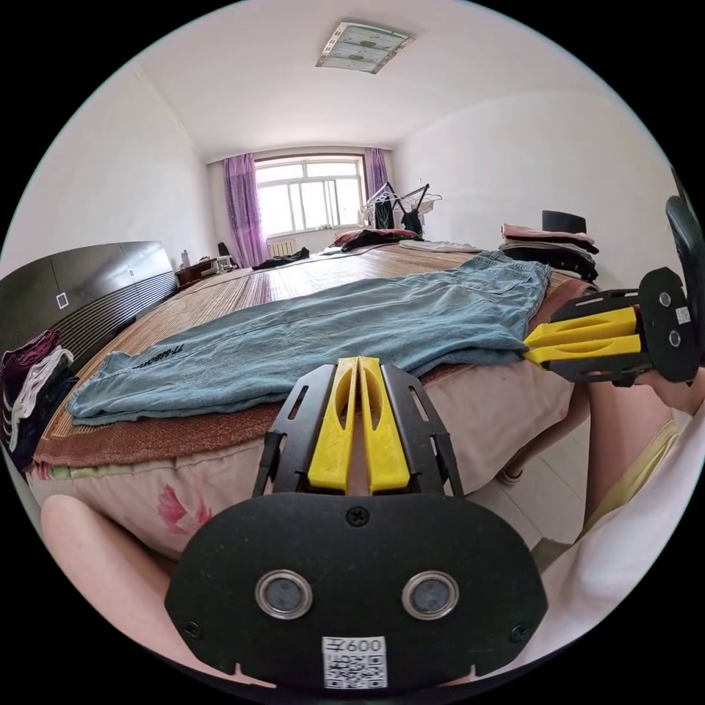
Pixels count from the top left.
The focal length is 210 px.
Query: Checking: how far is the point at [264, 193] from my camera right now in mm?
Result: Around 3958 mm
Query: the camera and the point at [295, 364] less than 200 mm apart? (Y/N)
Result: N
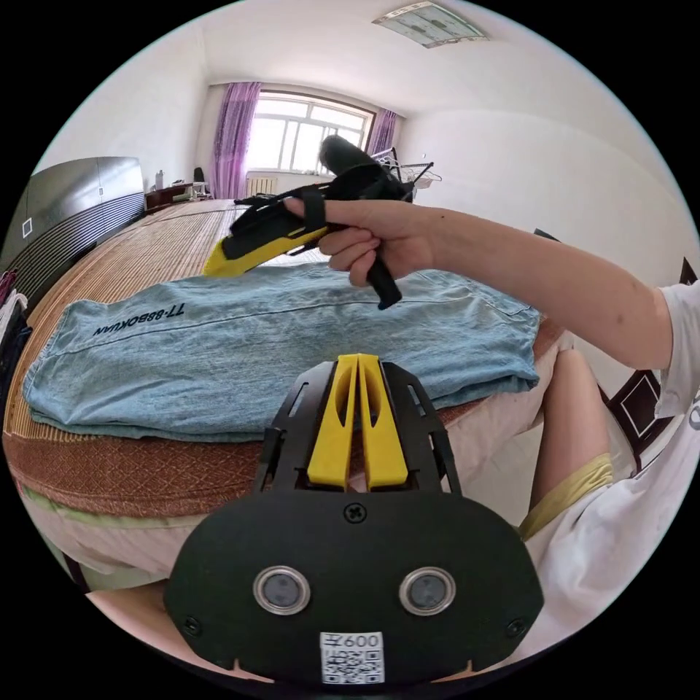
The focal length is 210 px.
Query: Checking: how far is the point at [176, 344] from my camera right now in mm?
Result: Around 259 mm
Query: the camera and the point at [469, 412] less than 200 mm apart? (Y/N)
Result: N
